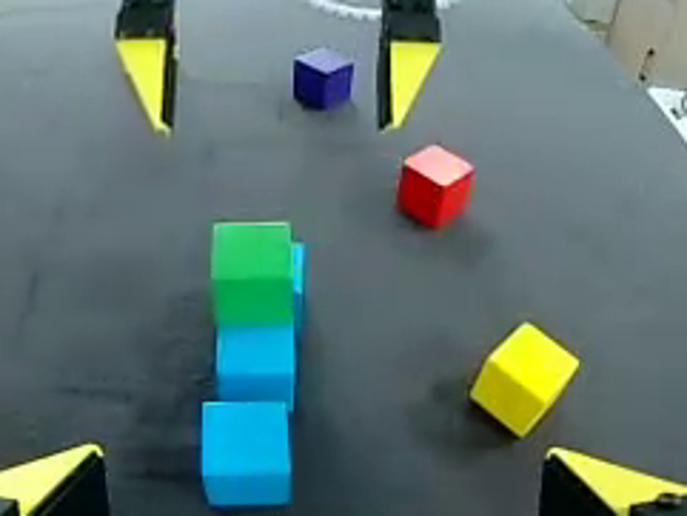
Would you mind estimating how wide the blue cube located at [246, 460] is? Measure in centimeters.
approx. 3.0 centimeters
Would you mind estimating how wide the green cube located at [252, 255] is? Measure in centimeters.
approx. 3.0 centimeters
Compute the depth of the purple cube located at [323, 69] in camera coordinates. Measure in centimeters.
approx. 40.3 centimeters
